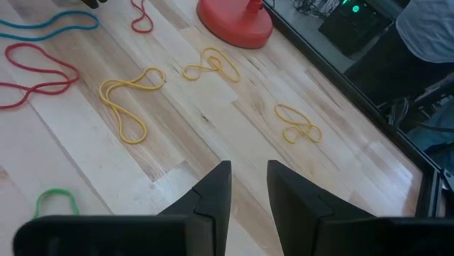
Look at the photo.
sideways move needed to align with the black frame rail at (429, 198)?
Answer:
12.9 in to the right.
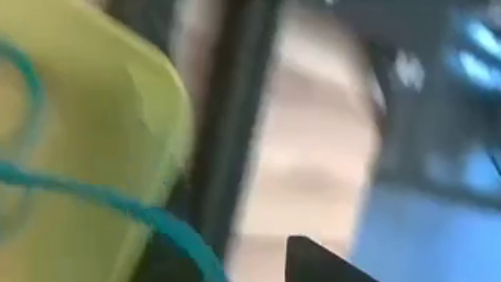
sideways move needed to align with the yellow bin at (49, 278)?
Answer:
2.7 in to the left.
